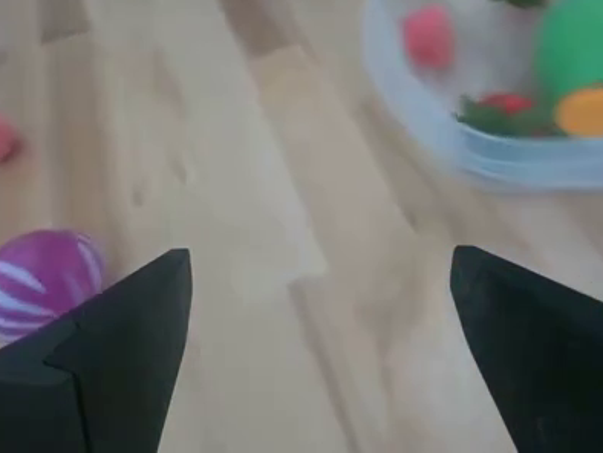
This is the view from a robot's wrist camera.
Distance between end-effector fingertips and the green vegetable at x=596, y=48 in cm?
18.1 cm

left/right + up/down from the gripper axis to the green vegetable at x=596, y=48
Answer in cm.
right 12.7 cm; up 3.5 cm

